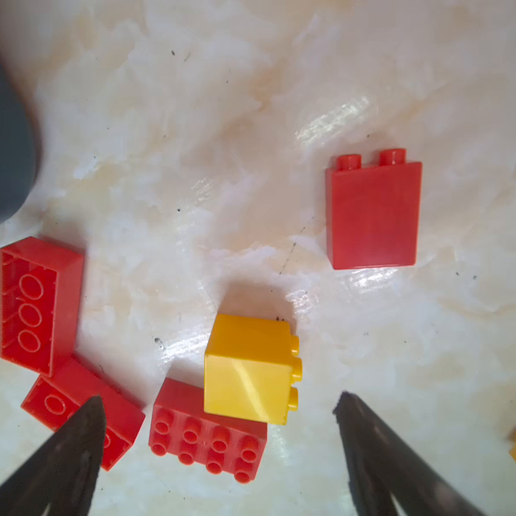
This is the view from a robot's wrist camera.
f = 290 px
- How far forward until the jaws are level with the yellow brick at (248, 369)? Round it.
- In the gripper's forward direction, the gap from the tips to the yellow brick at (248, 369) measures 0.03 metres.
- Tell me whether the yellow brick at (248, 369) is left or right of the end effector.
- The side of the gripper that the yellow brick at (248, 369) is on is the right.
